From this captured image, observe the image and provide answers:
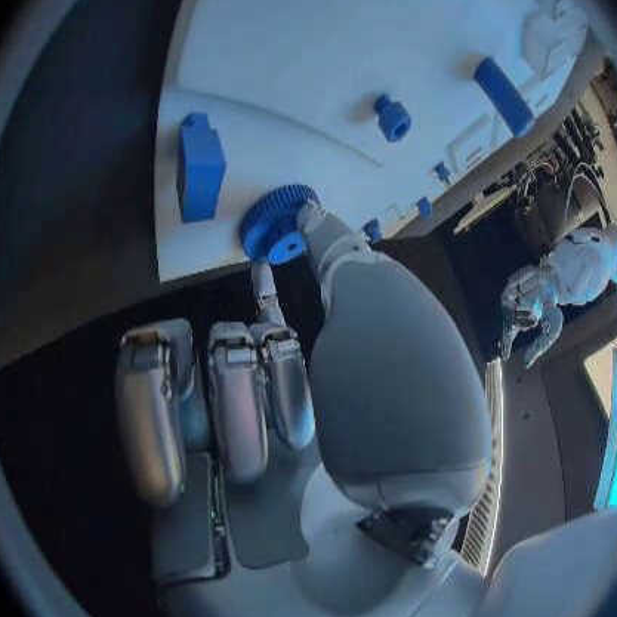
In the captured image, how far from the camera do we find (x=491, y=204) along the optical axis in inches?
40.26

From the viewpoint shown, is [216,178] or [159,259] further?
[159,259]

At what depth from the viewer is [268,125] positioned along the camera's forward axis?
0.226 ft

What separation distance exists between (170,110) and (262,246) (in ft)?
0.28

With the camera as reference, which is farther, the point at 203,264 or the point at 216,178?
the point at 203,264

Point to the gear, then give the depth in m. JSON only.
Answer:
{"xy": [277, 224], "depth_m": 0.117}

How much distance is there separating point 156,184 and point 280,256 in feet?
0.30

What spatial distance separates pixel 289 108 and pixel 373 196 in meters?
0.14

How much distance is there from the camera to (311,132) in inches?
3.19

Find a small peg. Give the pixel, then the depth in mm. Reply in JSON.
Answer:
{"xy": [392, 114], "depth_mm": 60}

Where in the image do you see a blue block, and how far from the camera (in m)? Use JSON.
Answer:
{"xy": [200, 166], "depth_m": 0.046}

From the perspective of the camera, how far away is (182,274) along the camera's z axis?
0.422 ft

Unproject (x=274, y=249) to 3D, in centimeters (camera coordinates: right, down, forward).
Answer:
(-2.2, -3.0, 12.4)

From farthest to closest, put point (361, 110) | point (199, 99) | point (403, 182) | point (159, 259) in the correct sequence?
point (403, 182), point (159, 259), point (361, 110), point (199, 99)

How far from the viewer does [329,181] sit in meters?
0.12

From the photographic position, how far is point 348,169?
121mm

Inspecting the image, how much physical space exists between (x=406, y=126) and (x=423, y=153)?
0.339 feet

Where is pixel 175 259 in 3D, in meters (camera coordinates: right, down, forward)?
(-0.087, -0.025, 0.113)

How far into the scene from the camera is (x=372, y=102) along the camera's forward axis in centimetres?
6.5

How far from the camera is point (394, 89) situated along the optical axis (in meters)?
0.07
